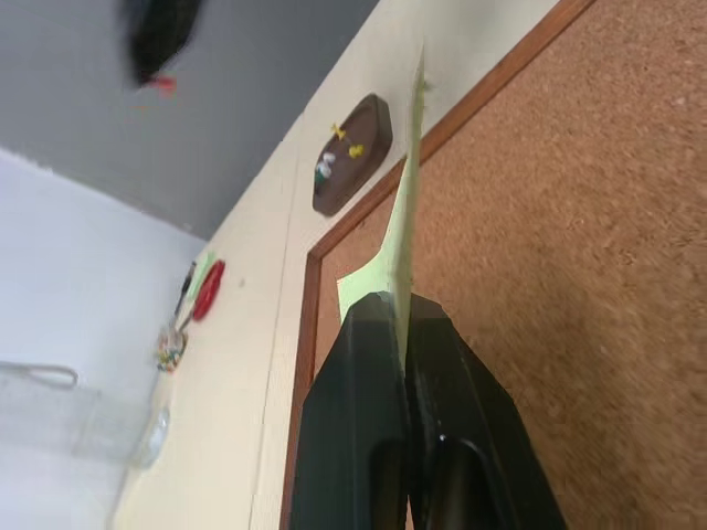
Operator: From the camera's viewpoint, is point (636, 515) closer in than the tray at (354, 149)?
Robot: Yep
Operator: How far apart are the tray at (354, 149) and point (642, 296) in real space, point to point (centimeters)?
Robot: 25.9 centimeters
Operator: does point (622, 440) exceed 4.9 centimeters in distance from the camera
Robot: Yep
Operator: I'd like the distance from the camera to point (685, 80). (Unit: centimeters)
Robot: 12.8 centimeters
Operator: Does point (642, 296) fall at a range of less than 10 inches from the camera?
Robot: Yep
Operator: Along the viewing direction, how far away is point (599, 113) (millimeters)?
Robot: 149 millimeters
